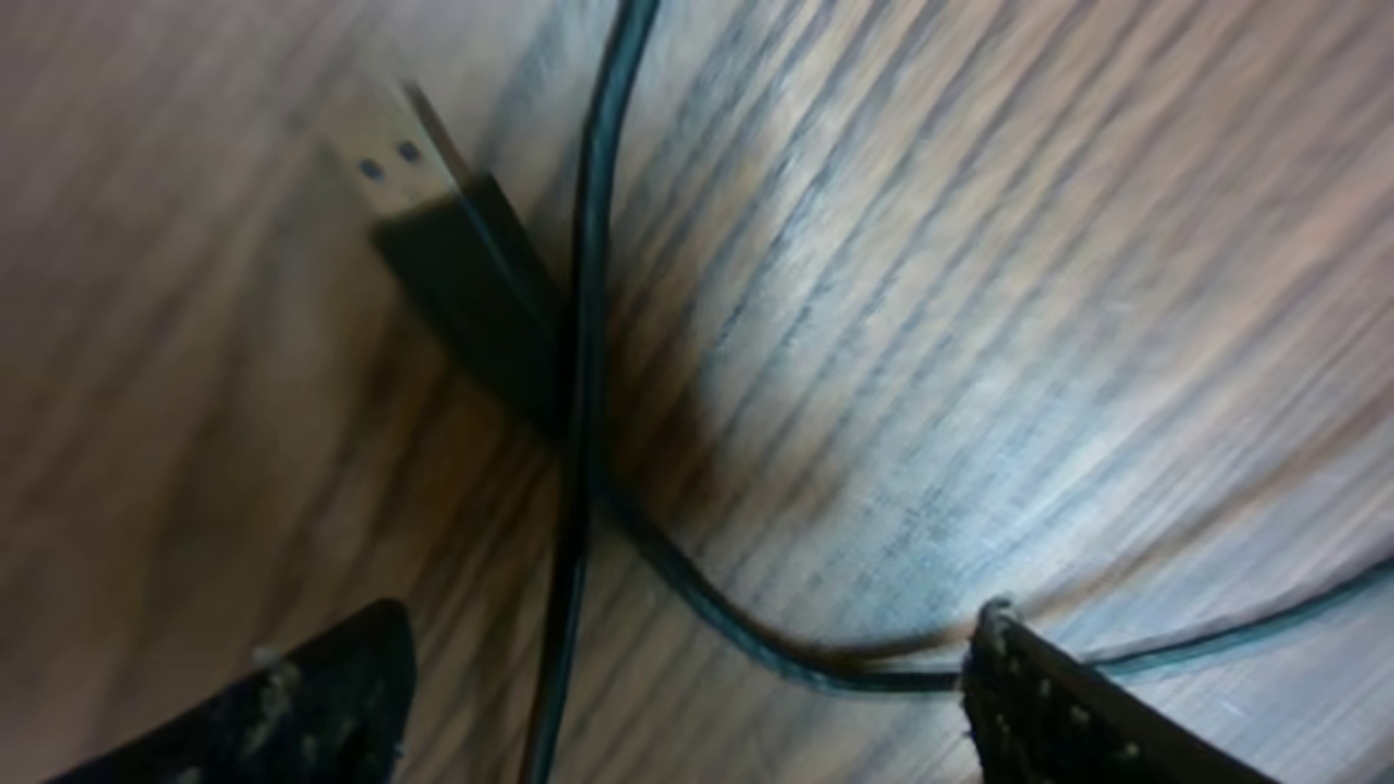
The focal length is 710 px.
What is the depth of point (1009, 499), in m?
0.119
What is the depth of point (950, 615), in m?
0.124
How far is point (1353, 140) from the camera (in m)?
0.108
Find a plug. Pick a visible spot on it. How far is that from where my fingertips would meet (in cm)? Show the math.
Where the fingertips would meet: pixel (691, 644), depth ≈ 9.5 cm
Plug: pixel (451, 242), depth ≈ 9.7 cm
Ahead = object depth − fingertip depth = 9.7 − 9.5 = 0.2 cm
Right of the fingertips ≈ -3.3 cm
Down from the fingertips ≈ -5.5 cm
Distance = √(ahead² + right² + down²) = √(0.2² + (-3.3)² + (-5.5)²) = 6.4 cm
